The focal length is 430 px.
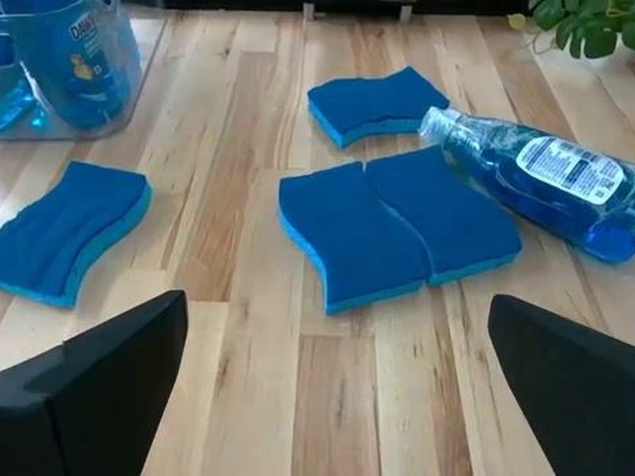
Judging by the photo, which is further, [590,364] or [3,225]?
[3,225]

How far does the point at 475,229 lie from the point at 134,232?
230mm

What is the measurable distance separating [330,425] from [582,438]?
0.159 metres

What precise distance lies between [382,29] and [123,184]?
12.82 inches

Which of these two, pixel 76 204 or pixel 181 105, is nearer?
pixel 76 204

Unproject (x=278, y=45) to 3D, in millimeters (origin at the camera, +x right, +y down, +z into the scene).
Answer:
(-41, -200, 445)

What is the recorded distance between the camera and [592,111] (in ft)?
1.259

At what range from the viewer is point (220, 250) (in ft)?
0.937

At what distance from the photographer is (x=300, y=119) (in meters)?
0.371

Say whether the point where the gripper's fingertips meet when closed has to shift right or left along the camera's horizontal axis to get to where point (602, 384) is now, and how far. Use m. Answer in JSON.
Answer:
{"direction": "right", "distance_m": 0.041}

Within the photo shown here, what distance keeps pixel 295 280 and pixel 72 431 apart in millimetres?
213

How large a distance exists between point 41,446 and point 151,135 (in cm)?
33.9

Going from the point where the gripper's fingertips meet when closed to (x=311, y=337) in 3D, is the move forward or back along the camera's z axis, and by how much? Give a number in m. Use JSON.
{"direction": "forward", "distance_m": 0.139}

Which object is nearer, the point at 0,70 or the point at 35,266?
the point at 35,266

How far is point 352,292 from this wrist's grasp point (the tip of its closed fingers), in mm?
143

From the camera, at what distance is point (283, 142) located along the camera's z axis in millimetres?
353

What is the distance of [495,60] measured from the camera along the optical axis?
1.422ft

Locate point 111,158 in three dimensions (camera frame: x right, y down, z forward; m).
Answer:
(-0.165, -0.064, 0.339)

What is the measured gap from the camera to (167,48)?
43.9cm

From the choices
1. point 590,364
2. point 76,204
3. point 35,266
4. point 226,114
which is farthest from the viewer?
point 226,114

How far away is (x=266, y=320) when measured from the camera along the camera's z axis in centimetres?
25.5

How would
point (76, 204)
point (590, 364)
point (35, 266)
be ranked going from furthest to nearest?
point (76, 204), point (35, 266), point (590, 364)

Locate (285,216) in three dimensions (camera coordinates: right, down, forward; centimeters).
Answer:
(-2.2, -1.4, 28.5)

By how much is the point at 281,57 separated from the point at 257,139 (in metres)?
0.127

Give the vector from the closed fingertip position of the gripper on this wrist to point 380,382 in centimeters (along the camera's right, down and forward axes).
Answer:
(2.6, 5.9, 12.4)

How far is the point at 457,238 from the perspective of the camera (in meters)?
0.274

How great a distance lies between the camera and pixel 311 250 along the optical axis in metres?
0.273
